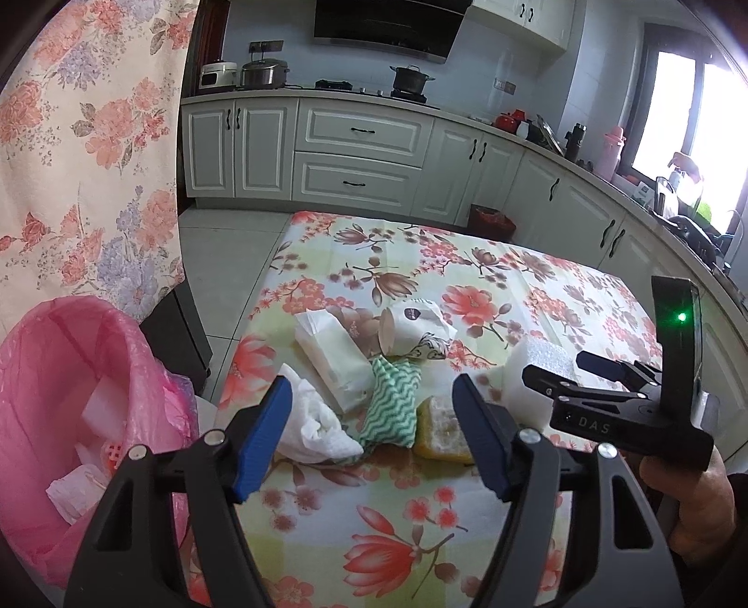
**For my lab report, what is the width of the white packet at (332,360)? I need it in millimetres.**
42 millimetres

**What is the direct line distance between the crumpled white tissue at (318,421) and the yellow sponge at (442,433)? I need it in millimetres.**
90 millimetres

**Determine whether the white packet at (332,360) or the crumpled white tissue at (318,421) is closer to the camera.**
the crumpled white tissue

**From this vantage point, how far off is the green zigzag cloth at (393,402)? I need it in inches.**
8 inches

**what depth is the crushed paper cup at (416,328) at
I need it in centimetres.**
24 centimetres

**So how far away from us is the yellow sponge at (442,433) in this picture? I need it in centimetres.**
19 centimetres

